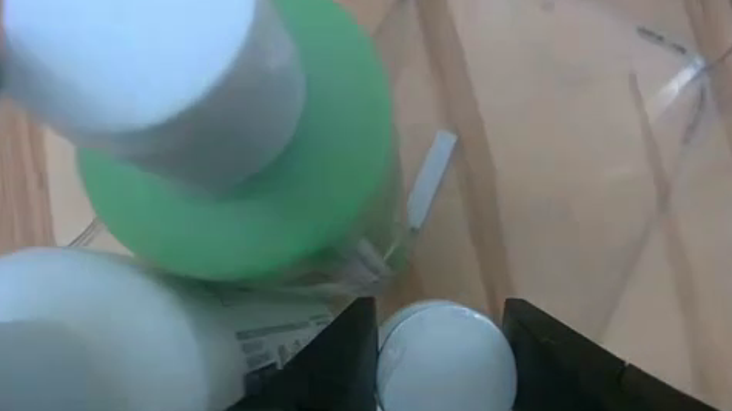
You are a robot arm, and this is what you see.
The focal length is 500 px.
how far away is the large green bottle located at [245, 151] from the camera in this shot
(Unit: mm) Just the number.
67
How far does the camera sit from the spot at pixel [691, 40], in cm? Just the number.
21.8
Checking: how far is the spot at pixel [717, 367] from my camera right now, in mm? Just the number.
189
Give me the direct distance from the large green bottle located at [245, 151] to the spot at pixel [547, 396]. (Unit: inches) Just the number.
2.5
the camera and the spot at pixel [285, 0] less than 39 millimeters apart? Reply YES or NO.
NO
